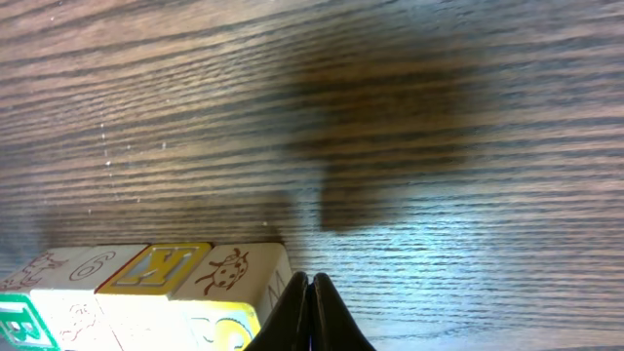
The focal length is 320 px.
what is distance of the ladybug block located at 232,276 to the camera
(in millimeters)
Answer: 103 mm
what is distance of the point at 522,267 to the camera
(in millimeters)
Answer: 99 mm
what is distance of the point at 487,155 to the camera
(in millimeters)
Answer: 89 mm
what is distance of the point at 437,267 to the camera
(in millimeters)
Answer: 106 mm
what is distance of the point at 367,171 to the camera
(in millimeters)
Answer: 99 mm
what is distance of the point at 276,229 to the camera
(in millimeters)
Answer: 115 mm
